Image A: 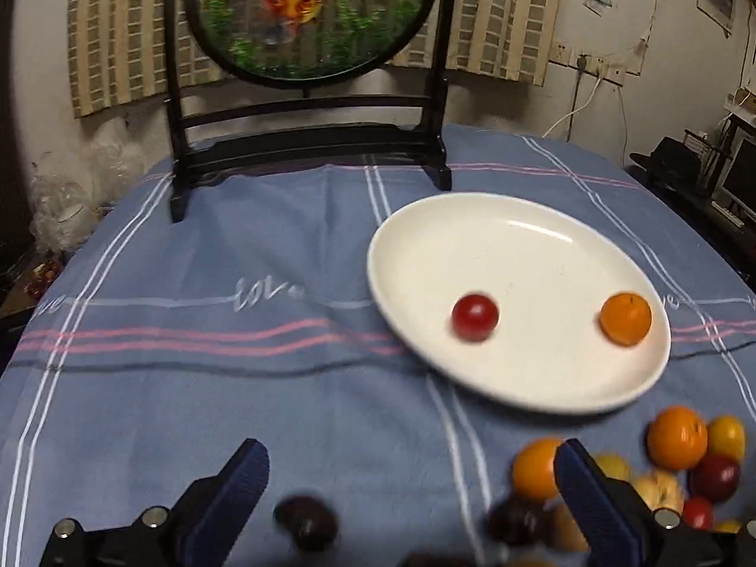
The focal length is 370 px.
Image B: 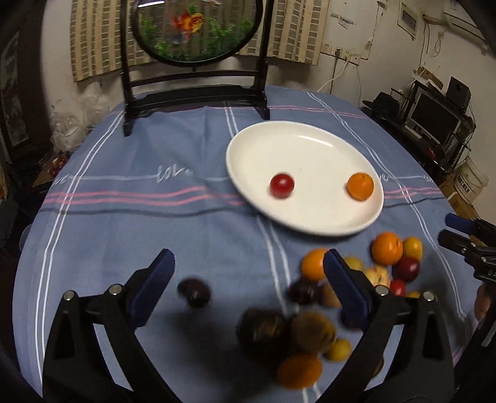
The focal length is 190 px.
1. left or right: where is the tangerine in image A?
right
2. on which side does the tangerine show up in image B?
right
